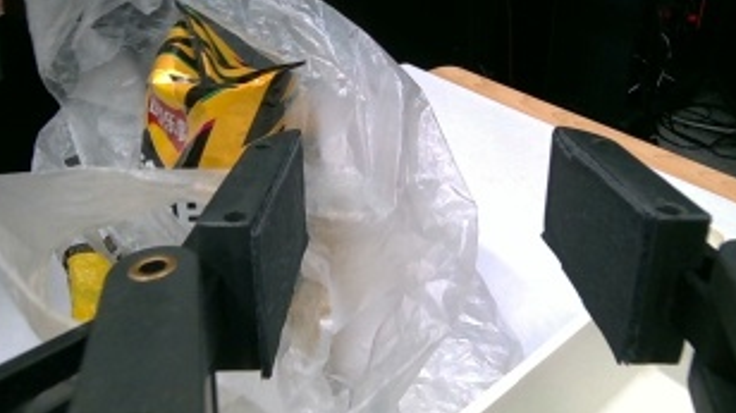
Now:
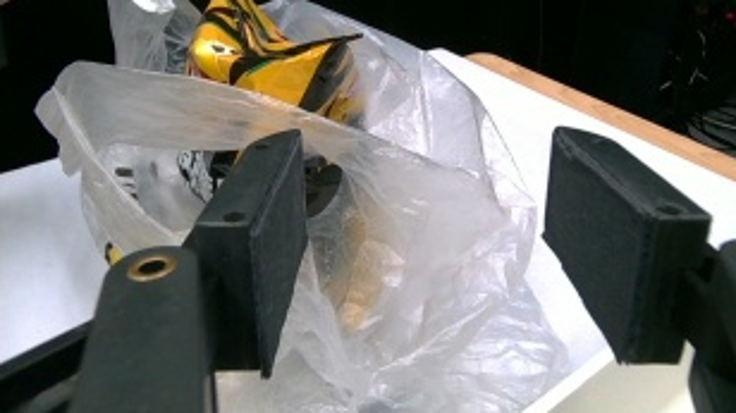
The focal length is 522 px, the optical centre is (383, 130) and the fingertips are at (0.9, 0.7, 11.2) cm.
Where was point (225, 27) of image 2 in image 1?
[183, 56]
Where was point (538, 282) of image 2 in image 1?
[494, 285]
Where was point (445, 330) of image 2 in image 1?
[405, 336]
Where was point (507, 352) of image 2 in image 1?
[465, 353]
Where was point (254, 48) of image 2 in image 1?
[211, 76]
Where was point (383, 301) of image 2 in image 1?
[335, 312]
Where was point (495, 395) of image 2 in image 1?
[453, 404]
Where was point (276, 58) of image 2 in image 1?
[230, 86]
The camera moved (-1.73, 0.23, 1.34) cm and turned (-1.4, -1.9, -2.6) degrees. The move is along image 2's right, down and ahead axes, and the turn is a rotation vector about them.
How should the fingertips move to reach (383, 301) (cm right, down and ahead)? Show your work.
Same point in image 1: (335, 312)
Lens distortion: small
With the camera's turn undone = (335, 312) rotated by (1.4, 1.9, 2.6) degrees = (345, 295)
Shift in x = 345 − 383 = -38 px
Pixels from centre = 345 − 383 = -38 px
Depth = (focal length × move right − pixels from centre × move ahead) ÷ shift = (522 × (-1.73) − (-38) × 1.34) ÷ (-38) = (-903.06 − (-50.92)) ÷ (-38) = -852.14 ÷ (-38) = 22.4 cm
Right of the camera = (x − centre x) × depth ÷ focal length = (383 − 383) × 22.4 ÷ 522 = 0.0 cm
Down from the camera = (y − centre y) × depth ÷ focal length = (301 − 130) × 22.4 ÷ 522 = 7.3 cm
Offset = (right, down, depth) − fingertips = (0.0, 7.3, 22.4) − (0.9, 0.7, 11.2) = (-0.9, 6.6, 11.2) cm
Is that point where the fingertips would close? no
